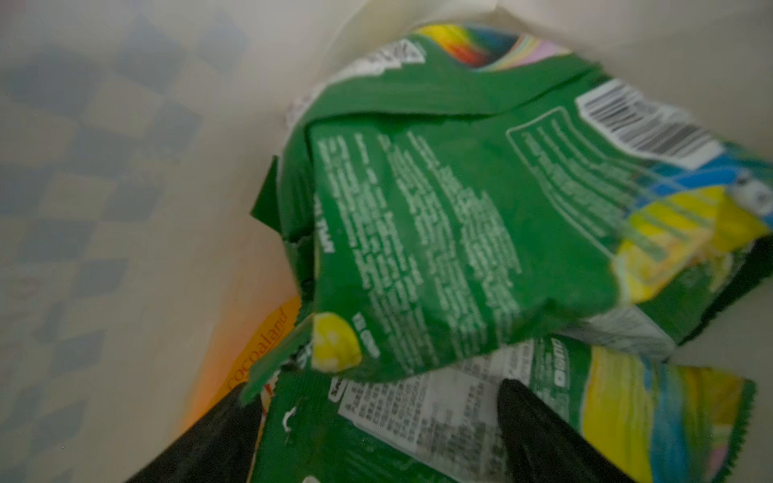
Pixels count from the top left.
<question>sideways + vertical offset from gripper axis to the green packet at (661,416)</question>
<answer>About 3.8 inches to the right and 0.1 inches down.</answer>
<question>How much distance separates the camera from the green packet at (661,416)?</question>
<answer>Maybe 3.5 inches.</answer>
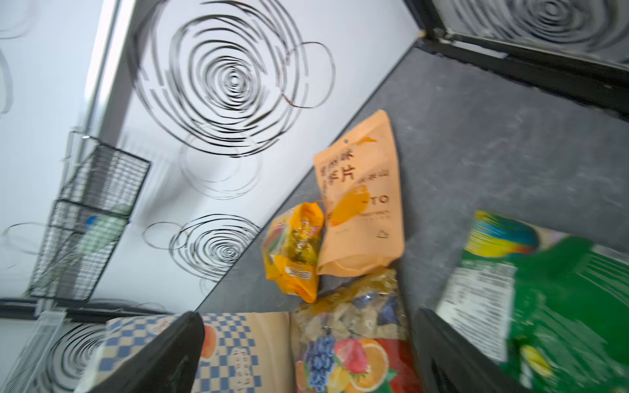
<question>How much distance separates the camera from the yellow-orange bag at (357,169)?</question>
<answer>Maybe 15.2 inches.</answer>
